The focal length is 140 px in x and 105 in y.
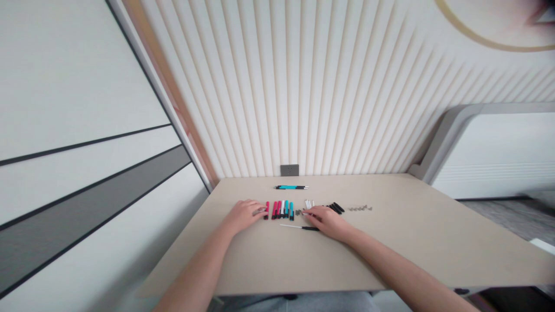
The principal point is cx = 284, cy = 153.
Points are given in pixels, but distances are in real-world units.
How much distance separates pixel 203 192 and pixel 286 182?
0.41 meters

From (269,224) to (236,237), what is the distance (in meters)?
0.10

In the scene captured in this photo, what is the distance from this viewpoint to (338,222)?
0.36 m

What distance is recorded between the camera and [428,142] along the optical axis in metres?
0.61

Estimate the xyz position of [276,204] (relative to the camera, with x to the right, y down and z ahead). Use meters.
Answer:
(-0.027, 0.242, 0.493)

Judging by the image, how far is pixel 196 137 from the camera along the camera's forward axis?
549 millimetres

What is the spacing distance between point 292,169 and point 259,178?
17.7cm

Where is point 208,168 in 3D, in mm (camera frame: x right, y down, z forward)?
(-355, 94, 645)

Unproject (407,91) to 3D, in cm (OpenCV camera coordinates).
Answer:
(42.7, -28.3, 47.5)

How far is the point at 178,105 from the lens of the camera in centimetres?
46.4

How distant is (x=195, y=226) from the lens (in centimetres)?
43.1

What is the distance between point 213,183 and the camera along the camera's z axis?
69.7 centimetres

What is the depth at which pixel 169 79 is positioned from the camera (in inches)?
16.33

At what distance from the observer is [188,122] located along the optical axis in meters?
0.51

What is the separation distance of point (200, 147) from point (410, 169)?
39.66 inches

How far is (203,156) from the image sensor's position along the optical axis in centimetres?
60.7
